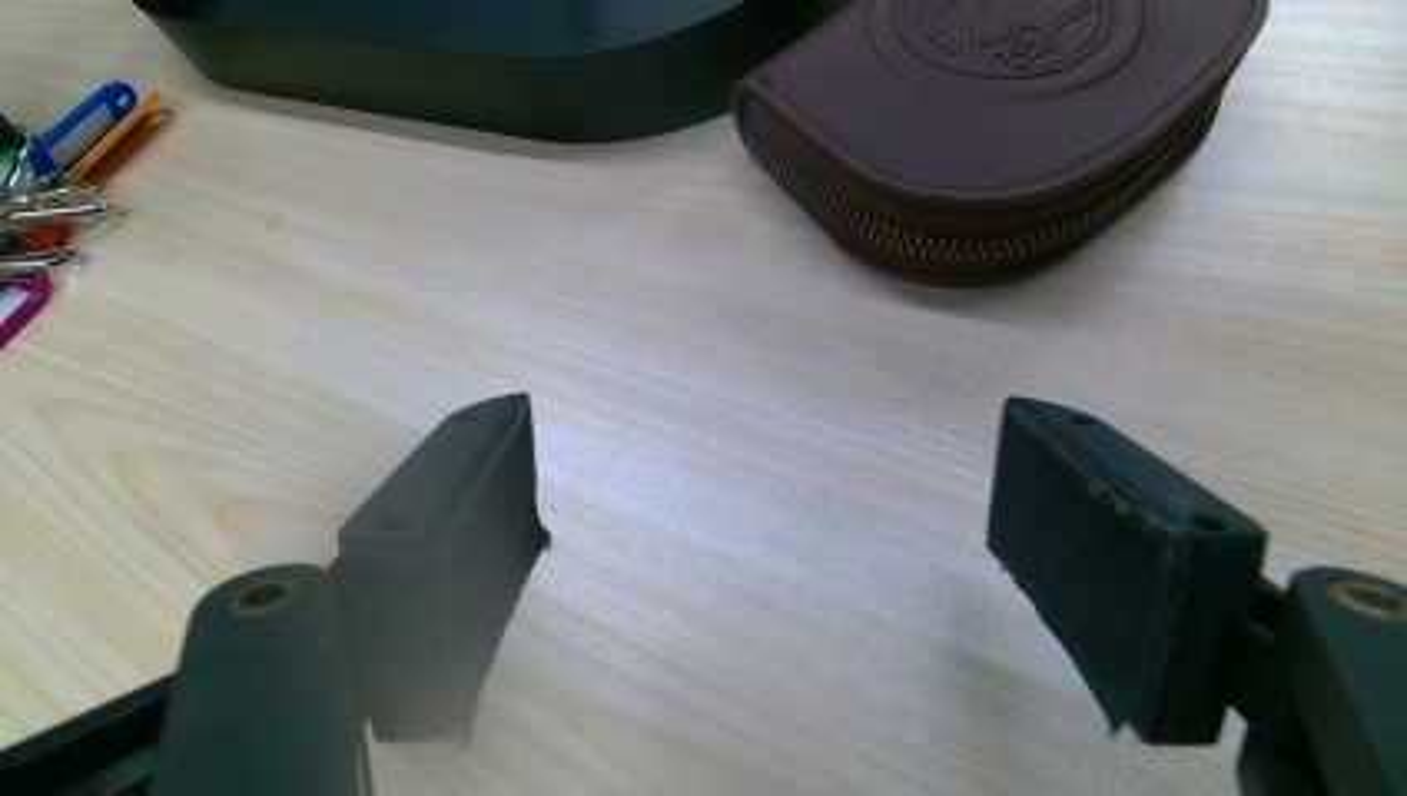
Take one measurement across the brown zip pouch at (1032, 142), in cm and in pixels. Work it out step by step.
Actual span ≈ 10.3 cm
Opposite edges: (744, 142), (1199, 142)
Apparent span = 1199 - 744 = 455 px
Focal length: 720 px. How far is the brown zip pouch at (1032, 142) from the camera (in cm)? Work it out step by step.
Distance from the camera = focal length * actual span / apparent span = 720 * 10.3 / 455 = 16.3 cm
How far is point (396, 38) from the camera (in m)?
0.264
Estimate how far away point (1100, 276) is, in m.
0.156
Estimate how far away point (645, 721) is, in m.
0.130
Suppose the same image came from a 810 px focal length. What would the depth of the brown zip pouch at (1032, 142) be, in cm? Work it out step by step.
Distance from the camera = focal length * actual span / apparent span = 810 * 10.3 / 455 = 18.3 cm
